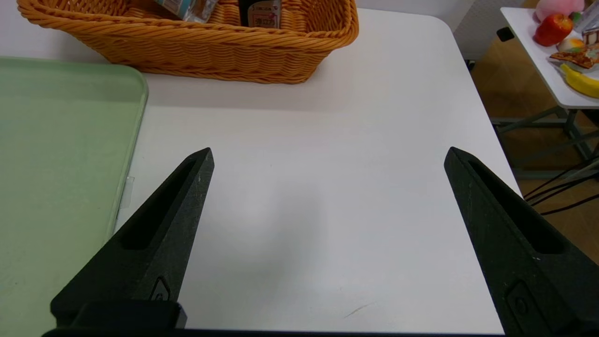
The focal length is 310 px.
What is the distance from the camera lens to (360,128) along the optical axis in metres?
0.354

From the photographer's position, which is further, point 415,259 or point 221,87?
point 221,87

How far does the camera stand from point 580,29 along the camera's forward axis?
94.3cm

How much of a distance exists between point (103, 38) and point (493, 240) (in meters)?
0.332

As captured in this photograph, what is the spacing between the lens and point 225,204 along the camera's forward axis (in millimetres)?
280

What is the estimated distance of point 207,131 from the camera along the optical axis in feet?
1.051

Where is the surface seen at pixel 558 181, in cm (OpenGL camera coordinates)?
(116.8, -4.1, -137.6)

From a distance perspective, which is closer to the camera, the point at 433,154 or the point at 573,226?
the point at 433,154

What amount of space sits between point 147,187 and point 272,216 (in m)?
0.118

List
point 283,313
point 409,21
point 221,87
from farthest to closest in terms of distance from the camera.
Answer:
point 409,21
point 221,87
point 283,313

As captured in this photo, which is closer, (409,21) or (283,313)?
(283,313)

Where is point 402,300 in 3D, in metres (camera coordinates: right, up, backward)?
(0.086, -0.108, -0.258)

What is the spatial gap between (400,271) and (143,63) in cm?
33.7

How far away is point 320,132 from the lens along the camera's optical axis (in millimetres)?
343

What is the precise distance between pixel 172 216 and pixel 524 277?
0.097m

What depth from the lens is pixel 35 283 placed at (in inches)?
8.83

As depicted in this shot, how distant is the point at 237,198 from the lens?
0.285 m

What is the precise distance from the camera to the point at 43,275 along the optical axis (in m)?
0.228

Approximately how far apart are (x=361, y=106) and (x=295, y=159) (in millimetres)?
118

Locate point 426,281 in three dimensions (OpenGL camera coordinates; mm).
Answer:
(111, -97, -270)

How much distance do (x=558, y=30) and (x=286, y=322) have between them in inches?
45.69

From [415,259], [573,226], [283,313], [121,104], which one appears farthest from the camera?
[573,226]

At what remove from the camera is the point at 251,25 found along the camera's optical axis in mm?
315
